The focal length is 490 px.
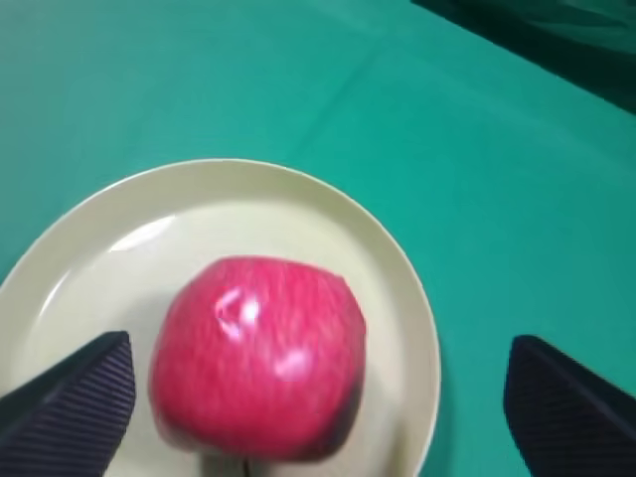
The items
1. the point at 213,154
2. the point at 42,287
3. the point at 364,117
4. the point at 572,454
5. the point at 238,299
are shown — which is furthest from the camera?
the point at 364,117

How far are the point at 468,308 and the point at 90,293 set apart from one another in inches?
6.87

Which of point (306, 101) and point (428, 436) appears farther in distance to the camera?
point (306, 101)

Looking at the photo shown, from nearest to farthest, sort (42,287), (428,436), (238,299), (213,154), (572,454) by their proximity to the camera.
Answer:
(572,454), (238,299), (428,436), (42,287), (213,154)

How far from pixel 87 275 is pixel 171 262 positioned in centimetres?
3.6

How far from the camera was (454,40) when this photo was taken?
32.0 cm

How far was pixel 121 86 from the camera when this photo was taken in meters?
0.278

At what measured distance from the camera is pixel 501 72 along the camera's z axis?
0.311 metres

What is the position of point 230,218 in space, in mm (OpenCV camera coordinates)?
(-43, -6, 242)

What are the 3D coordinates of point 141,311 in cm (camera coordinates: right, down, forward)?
(-7.8, 3.6, 21.9)

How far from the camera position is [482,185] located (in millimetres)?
271

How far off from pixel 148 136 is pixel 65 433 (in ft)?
0.647

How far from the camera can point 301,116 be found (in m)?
0.281

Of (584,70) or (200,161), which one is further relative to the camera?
(584,70)

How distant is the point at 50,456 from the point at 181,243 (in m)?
0.149

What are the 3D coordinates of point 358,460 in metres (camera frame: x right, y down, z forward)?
(0.017, 0.093, 0.199)

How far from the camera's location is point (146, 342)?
0.214 metres

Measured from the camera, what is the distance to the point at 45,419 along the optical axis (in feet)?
0.288

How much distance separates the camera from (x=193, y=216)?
241 millimetres

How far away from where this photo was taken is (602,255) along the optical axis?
0.844 feet

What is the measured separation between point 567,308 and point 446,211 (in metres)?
0.075

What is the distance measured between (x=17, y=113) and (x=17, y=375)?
142 mm

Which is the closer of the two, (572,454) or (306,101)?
(572,454)
